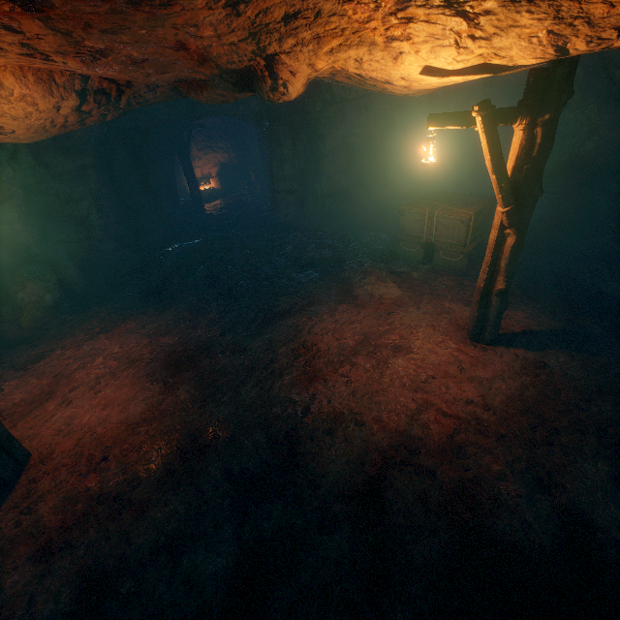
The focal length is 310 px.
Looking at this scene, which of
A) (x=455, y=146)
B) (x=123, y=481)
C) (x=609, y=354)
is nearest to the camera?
(x=123, y=481)

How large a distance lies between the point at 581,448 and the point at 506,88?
9.63 meters

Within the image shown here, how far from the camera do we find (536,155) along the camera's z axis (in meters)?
4.52

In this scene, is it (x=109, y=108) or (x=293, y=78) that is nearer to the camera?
(x=293, y=78)

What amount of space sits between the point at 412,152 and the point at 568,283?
7360 millimetres

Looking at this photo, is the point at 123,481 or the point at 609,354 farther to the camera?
the point at 609,354

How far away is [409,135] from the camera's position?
1168 centimetres

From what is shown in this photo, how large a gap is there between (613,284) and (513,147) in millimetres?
5261

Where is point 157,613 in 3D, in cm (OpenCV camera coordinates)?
(-168, 335, 342)

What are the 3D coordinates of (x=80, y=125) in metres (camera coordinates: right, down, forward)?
(-4.64, -3.73, 6.27)

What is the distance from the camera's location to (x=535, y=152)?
178 inches

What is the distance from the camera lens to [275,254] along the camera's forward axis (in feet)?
38.1

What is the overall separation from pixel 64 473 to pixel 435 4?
303 inches

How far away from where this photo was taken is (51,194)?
9664 mm

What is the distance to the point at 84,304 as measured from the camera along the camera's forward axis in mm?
9703

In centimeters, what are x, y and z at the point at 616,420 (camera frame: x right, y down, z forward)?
(472, 171, 477)

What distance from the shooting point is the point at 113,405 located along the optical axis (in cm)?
598

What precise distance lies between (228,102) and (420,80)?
354 cm

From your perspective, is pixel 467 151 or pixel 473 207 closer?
pixel 473 207

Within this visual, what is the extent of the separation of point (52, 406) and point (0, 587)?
3.17m

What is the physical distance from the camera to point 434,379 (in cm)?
576

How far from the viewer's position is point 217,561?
3.76 metres

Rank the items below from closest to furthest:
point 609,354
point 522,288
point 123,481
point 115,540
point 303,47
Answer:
1. point 303,47
2. point 115,540
3. point 123,481
4. point 609,354
5. point 522,288
